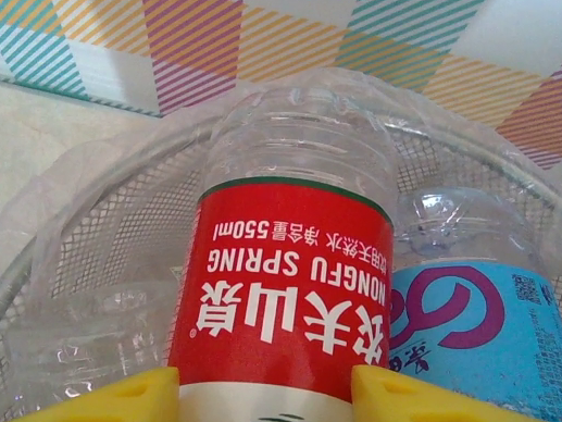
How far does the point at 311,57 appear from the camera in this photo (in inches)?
15.44

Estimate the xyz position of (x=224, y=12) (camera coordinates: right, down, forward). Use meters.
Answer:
(-0.048, -0.167, 0.364)

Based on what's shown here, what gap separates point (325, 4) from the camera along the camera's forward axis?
34.3cm

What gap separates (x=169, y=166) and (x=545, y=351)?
0.129m

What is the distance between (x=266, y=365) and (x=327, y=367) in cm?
1.3

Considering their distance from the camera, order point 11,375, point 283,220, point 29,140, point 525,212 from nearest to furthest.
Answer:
point 283,220 < point 11,375 < point 525,212 < point 29,140

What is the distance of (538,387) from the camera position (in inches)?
4.20

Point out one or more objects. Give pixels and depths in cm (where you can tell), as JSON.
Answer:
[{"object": "red label", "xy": [289, 294], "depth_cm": 9.4}, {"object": "light blue label", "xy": [470, 325]}]

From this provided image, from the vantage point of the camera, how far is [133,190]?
0.148 m

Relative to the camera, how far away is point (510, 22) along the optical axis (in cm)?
33.1

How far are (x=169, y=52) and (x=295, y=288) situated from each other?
0.379 m

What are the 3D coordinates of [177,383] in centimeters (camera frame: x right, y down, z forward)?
(-2.1, 3.5, 8.3)

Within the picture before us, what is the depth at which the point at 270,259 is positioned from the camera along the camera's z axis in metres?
0.098

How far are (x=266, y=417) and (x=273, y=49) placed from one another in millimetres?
360

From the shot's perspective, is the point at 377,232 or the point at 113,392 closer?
the point at 113,392

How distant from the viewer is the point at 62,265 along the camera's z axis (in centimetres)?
13.9

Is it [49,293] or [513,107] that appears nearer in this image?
[49,293]

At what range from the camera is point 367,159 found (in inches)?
4.78
